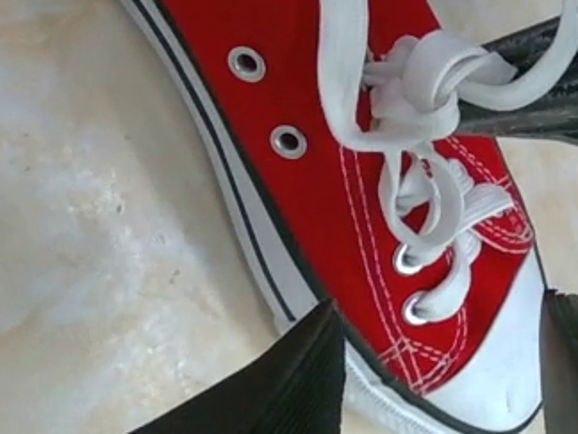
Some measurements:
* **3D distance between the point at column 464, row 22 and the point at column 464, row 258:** 10.5 cm
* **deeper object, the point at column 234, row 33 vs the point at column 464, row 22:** the point at column 464, row 22
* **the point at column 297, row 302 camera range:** 20.7 cm
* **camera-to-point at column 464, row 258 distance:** 19.8 cm
